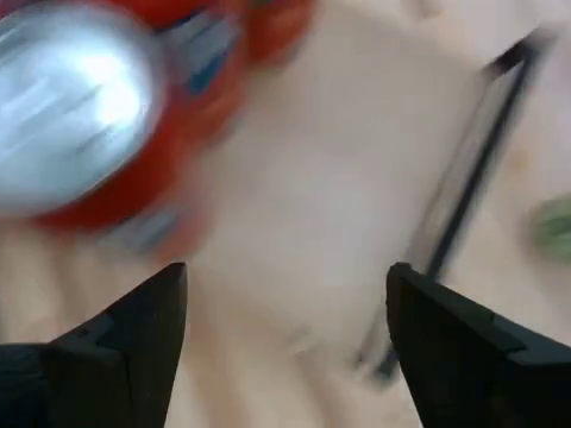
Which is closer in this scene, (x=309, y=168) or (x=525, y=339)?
(x=525, y=339)

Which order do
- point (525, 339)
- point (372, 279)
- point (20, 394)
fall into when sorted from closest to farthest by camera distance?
point (20, 394) → point (525, 339) → point (372, 279)

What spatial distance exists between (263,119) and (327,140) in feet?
0.132

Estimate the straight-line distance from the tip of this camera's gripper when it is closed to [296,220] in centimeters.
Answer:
11.0

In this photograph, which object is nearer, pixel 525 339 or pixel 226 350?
pixel 525 339

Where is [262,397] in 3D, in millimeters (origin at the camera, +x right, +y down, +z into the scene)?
(-20, 156, 325)

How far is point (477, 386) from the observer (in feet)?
0.229

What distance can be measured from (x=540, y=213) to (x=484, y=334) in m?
0.378

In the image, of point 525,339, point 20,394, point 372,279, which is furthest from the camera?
point 372,279

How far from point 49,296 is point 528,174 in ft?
1.550

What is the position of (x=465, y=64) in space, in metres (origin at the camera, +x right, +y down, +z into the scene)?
(0.193, -0.161, 0.431)

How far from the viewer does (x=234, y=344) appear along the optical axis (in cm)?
33.4

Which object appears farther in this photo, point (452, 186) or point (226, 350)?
point (226, 350)

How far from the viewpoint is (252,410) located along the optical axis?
32.2cm

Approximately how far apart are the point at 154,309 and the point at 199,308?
281 mm

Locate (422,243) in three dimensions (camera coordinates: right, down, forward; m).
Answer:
(0.074, 0.016, 0.215)

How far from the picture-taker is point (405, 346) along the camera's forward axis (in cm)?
9.4

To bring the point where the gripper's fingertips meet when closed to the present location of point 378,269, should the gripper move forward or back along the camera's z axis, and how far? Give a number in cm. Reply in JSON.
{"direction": "forward", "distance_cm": 10.2}

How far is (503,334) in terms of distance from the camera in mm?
69

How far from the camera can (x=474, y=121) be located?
0.778 ft

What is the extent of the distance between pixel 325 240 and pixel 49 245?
0.906ft

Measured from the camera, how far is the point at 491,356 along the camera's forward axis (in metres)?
0.066

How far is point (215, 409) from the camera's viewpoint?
0.320 m

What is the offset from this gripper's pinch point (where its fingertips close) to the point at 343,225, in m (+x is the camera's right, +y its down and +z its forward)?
(0.031, -0.013, 0.107)

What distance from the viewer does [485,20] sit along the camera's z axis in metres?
0.449

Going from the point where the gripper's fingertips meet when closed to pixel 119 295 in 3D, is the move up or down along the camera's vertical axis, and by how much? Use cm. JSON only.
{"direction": "down", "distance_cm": 5.5}

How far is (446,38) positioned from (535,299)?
0.285 metres
